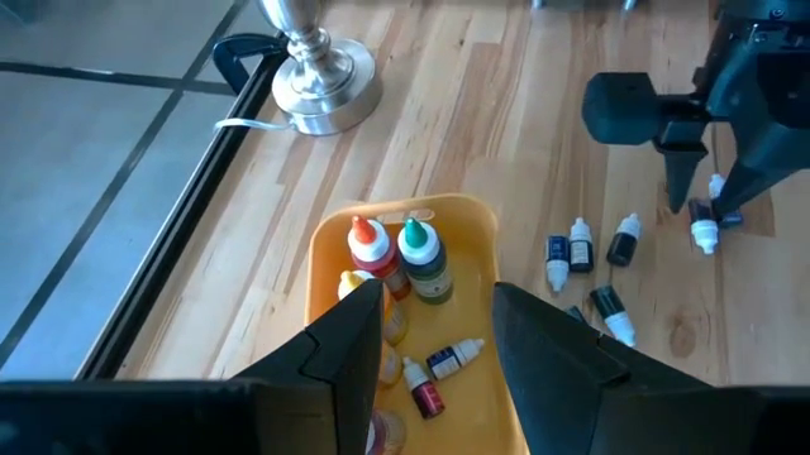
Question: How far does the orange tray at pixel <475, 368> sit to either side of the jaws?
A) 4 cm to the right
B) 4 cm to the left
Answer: A

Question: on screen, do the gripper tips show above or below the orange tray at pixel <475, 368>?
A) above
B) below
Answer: A

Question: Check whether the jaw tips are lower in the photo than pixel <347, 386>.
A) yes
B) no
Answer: B

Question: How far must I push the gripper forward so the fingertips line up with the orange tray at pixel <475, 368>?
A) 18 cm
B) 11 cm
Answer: A

